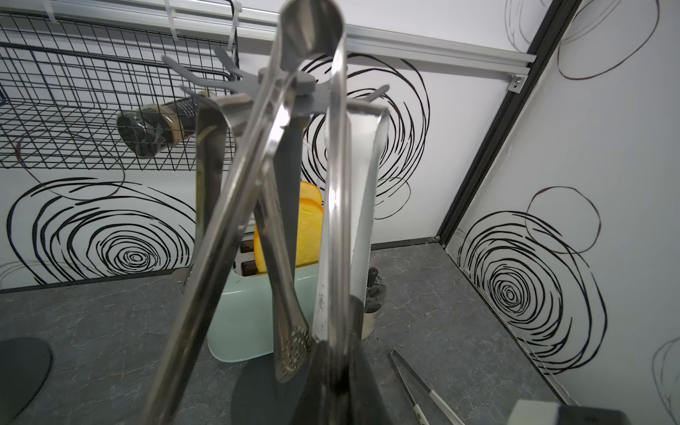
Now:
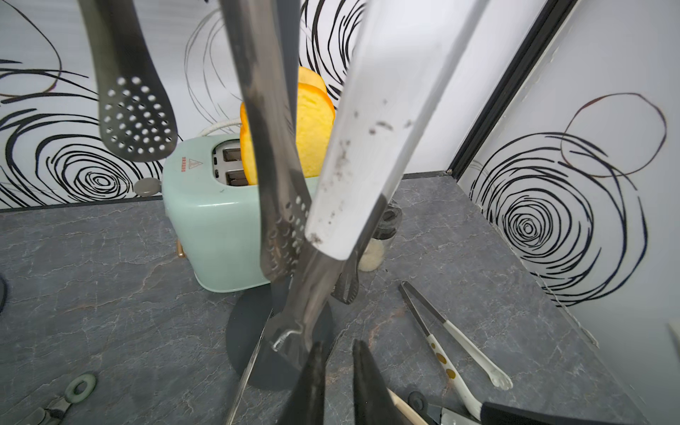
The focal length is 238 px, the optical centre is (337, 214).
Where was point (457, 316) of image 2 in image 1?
[443, 385]
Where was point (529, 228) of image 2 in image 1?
[511, 295]
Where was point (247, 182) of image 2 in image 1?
[257, 270]
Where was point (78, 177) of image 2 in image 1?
[117, 256]
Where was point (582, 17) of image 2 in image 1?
[524, 126]
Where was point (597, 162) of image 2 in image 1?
[555, 239]
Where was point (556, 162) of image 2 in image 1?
[524, 236]
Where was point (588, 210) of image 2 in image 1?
[556, 282]
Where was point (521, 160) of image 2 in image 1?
[496, 232]
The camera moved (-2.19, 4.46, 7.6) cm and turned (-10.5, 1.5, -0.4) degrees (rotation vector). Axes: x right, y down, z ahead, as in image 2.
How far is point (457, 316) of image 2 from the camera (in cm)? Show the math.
In image 1: (443, 385)
Lens distortion: small, but non-square pixels can throw off triangulation
Depth by eye ≈ 37.4 cm
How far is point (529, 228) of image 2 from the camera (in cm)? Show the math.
In image 1: (511, 295)
Lens distortion: small
Corrected for the turn = (511, 295) rotated by (10.5, -1.5, 0.4) degrees = (494, 249)
Shift in x = 494 − 529 = -35 px
Pixels from centre = 494 − 337 = 157 px
Depth = (focal length × move right − pixels from centre × move ahead) ÷ shift = (238 × (-2.19) − 157 × 7.6) ÷ (-35) = (-521.22 − 1193.2) ÷ (-35) = -1714.42 ÷ (-35) = 49.0 cm
